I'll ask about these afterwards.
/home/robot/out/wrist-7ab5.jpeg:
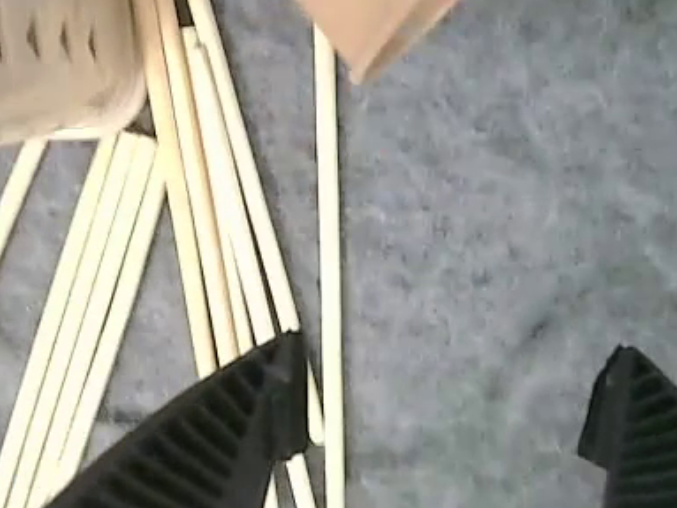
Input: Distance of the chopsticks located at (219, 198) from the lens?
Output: about 9 inches
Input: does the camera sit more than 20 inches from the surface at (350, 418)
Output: no
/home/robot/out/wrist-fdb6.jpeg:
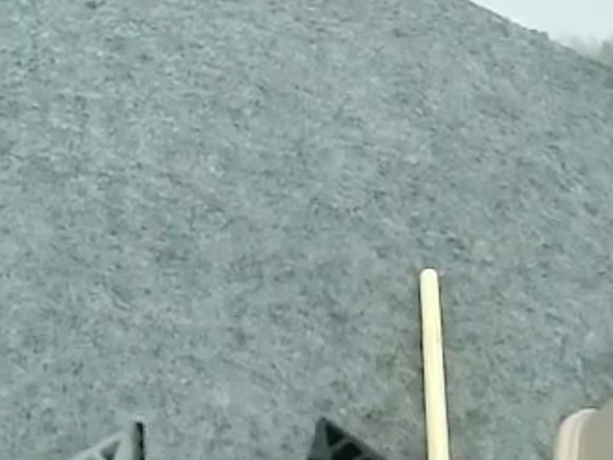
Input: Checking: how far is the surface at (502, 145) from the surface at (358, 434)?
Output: about 6 inches
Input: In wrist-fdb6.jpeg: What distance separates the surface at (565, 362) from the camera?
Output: about 11 inches
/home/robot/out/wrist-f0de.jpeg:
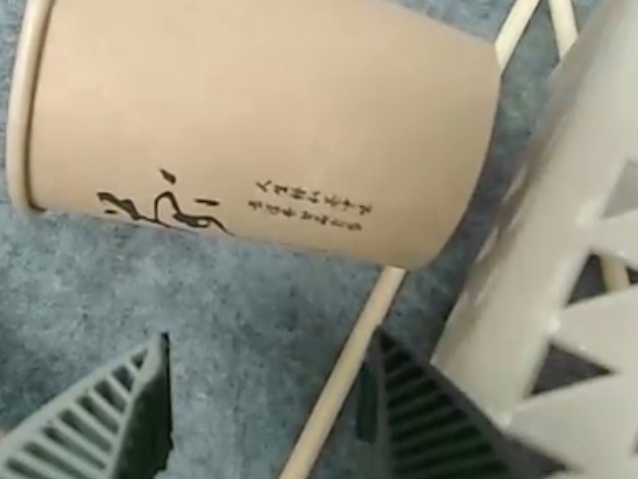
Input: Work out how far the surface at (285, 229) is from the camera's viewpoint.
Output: about 6 inches
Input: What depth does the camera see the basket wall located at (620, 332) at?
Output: about 6 inches
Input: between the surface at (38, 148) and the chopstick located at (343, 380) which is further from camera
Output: the chopstick located at (343, 380)
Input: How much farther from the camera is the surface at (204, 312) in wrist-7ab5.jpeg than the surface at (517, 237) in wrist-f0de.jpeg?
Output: 3 inches
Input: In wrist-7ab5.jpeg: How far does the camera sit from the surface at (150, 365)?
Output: about 10 inches
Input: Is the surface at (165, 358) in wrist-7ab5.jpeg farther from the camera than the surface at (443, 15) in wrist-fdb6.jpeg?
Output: no
